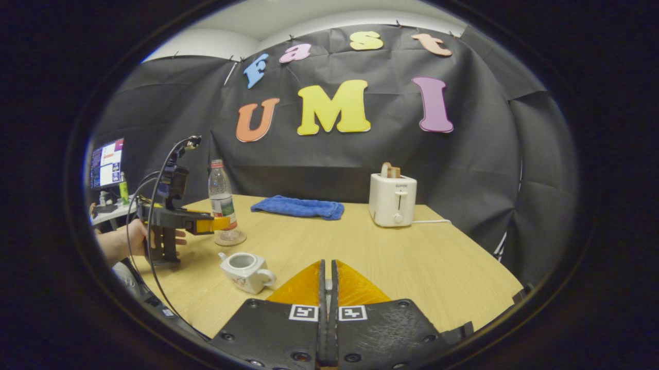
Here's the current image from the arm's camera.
the spot at pixel [412, 127] depth: 57 cm
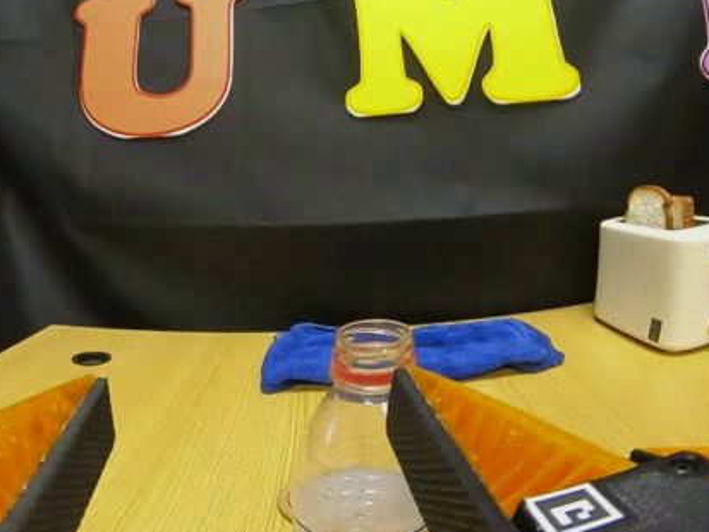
the spot at pixel [251, 302] depth: 74 cm
